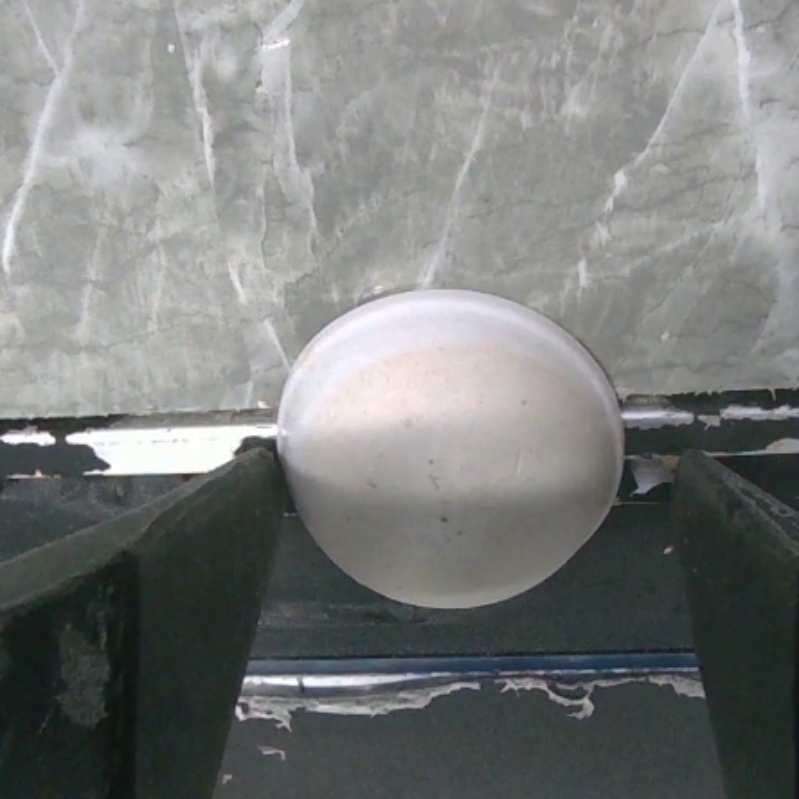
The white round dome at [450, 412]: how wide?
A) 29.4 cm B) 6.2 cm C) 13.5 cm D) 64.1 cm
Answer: B
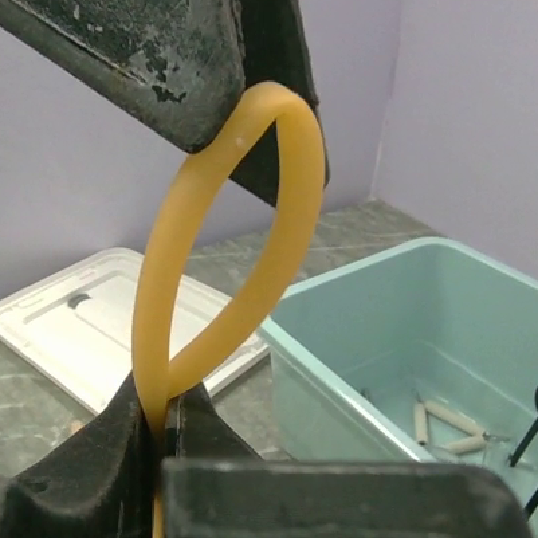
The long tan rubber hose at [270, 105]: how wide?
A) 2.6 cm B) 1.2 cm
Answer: A
